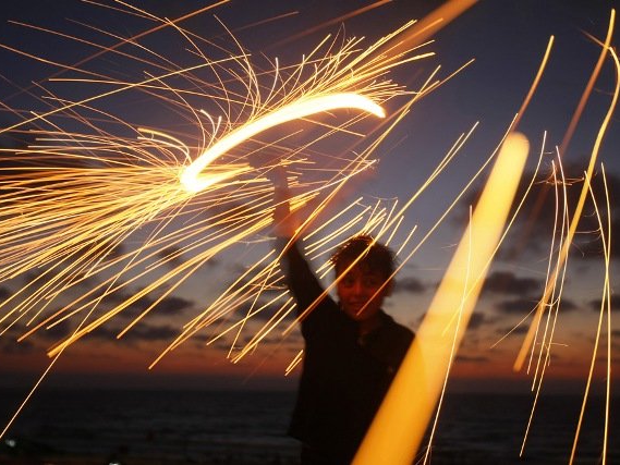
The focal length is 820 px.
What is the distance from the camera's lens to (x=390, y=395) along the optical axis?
2.94m

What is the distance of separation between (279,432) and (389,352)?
47653 mm

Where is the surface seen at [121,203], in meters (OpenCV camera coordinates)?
(-1.01, -0.16, 4.43)

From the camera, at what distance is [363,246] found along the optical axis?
3345mm

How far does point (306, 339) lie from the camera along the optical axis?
311 centimetres

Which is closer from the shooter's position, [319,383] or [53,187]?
[319,383]

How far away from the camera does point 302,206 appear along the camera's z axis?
3762 mm

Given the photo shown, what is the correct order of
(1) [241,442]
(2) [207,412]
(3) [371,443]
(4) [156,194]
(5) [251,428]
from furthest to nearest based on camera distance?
(2) [207,412] > (5) [251,428] > (1) [241,442] > (4) [156,194] > (3) [371,443]

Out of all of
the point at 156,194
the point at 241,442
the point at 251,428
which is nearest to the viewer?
the point at 156,194

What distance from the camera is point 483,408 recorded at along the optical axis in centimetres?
6915

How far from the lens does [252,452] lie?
35.8 metres

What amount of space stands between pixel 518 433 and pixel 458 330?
46820mm

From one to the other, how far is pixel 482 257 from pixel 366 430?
4.95 ft

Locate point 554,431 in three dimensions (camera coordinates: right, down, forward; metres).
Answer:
(14.34, 11.71, 48.19)

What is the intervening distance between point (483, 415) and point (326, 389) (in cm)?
6045

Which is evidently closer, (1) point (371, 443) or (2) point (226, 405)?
(1) point (371, 443)

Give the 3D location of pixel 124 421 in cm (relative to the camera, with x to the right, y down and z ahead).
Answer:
(-1294, 1325, 5768)

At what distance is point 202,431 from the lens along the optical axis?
4936 cm

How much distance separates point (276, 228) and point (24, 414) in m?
76.5

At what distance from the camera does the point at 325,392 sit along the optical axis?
2951 millimetres

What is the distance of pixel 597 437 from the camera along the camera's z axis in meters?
43.0

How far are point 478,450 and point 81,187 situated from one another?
1466 inches

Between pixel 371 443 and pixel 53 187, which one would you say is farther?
pixel 53 187
